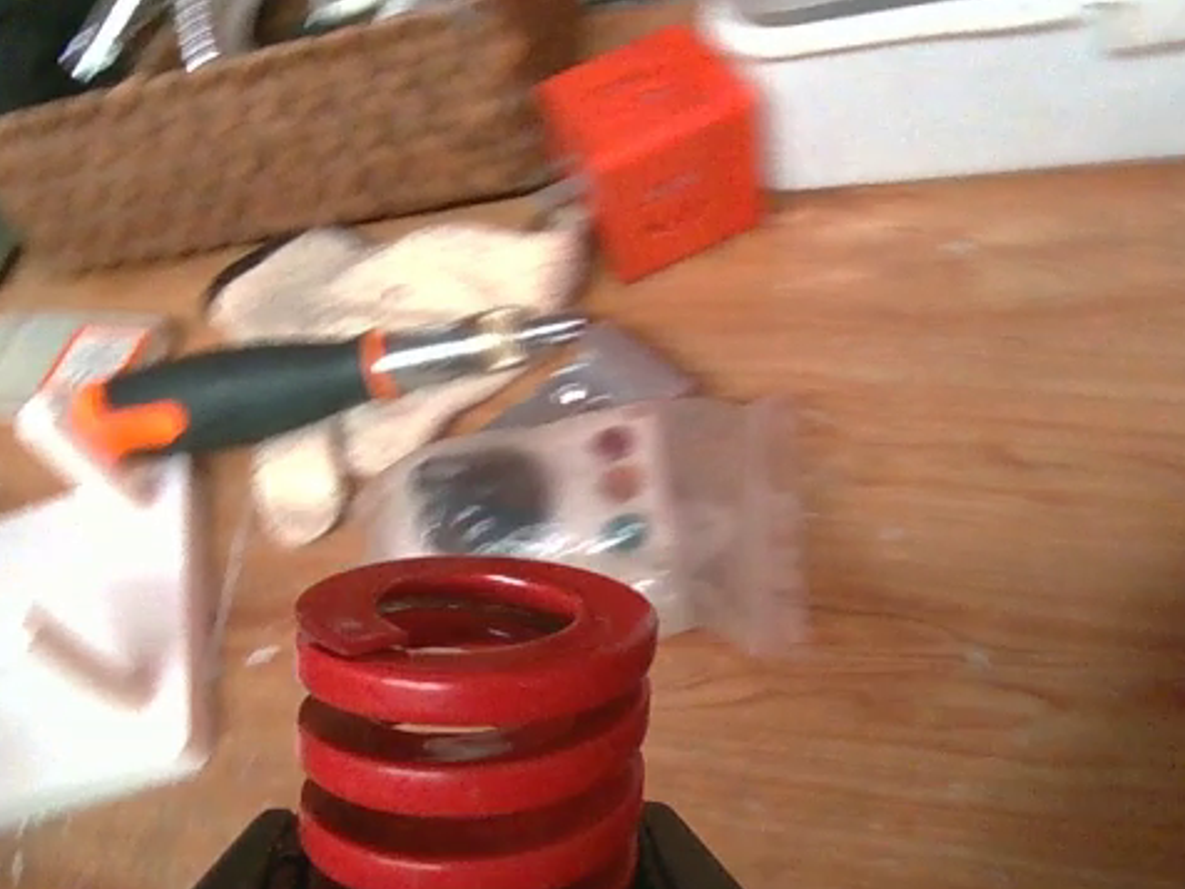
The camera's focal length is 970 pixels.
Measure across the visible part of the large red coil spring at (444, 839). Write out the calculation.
Physical size ≈ 2.8 cm
Edge pixels: (302, 839), (633, 839)
Size in the image = 633 − 302 = 331 px
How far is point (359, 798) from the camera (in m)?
0.077
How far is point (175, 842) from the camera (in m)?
0.292
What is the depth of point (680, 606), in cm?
26.2
